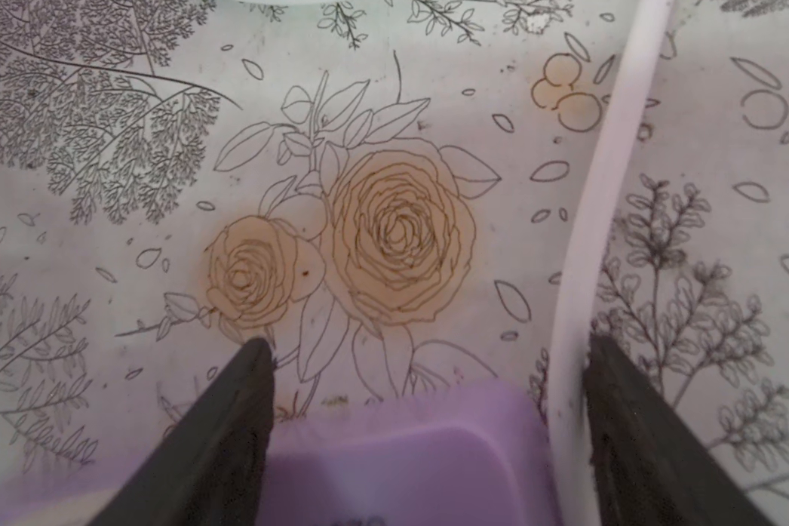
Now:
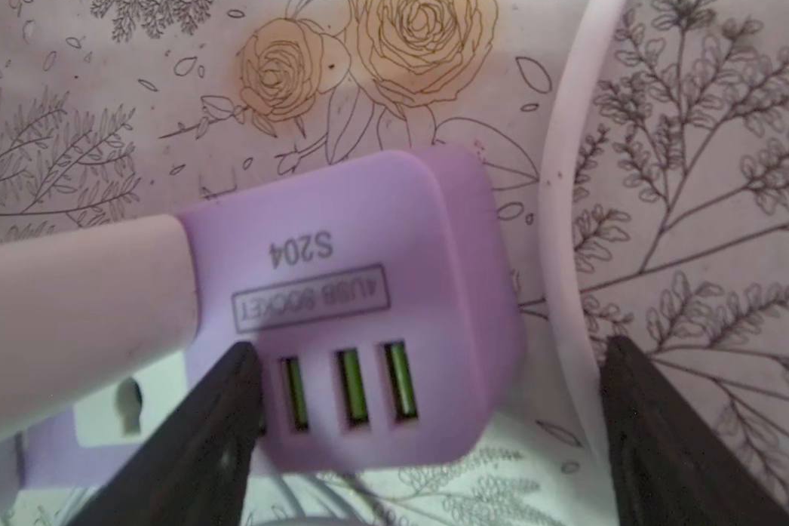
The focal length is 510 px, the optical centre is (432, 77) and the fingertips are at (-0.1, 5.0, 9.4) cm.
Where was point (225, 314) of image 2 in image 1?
out of view
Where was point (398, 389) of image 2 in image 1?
out of view
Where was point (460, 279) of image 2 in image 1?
out of view
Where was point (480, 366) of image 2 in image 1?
out of view
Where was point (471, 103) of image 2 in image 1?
[450, 325]
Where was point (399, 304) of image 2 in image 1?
out of view
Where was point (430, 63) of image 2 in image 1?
[408, 278]
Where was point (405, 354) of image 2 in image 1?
out of view
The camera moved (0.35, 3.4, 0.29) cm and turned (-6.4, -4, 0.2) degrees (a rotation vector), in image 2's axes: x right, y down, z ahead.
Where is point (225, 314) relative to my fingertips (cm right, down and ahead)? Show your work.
Same point in image 1: out of view, so can't triangulate
Depth: about 9.2 cm
Right of the camera: about -3.7 cm
Down from the camera: about 4.0 cm
From the fingertips = (right, down, depth) - fingertips = (-3.7, 4.0, 9.2) - (-0.1, 5.0, 9.4) = (-3.6, -1.0, -0.2) cm
Is that point where the fingertips would close? maybe
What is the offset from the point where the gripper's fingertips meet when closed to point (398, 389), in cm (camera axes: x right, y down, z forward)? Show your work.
Same point in image 1: out of view, so can't triangulate
Depth: about 8.3 cm
Right of the camera: about -0.5 cm
Down from the camera: about 4.7 cm
From the fingertips = (right, down, depth) - fingertips = (-0.5, 4.7, 8.3) - (-0.1, 5.0, 9.4) = (-0.4, -0.3, -1.1) cm
Is that point where the fingertips would close? yes
